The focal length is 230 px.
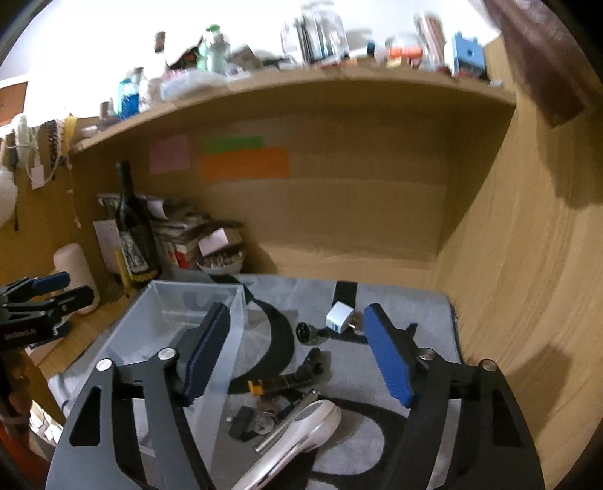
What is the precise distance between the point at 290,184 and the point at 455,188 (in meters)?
0.324

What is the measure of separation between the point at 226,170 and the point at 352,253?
32.8cm

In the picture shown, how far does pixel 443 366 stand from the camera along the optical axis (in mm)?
61

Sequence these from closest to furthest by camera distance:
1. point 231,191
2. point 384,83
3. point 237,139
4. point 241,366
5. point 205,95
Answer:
point 384,83, point 205,95, point 241,366, point 237,139, point 231,191

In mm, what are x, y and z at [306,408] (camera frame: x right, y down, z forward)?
(12, 168, 203)

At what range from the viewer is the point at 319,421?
17.6 centimetres

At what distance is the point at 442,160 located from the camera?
1.168 ft

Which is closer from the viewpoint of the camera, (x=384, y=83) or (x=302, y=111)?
(x=384, y=83)

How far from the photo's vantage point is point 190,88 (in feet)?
0.626

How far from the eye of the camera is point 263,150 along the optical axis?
0.438 metres

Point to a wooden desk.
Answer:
(94, 332)

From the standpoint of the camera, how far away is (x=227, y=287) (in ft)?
1.058

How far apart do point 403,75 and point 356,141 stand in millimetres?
235

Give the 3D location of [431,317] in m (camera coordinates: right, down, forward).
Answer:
(0.227, 0.113, 0.327)

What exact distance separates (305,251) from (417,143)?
0.329 meters

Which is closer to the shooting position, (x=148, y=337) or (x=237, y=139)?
(x=148, y=337)

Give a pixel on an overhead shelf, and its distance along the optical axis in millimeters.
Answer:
(302, 85), 196 millimeters

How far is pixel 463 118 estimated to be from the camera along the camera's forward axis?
0.258 m

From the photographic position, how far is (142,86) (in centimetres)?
24.4
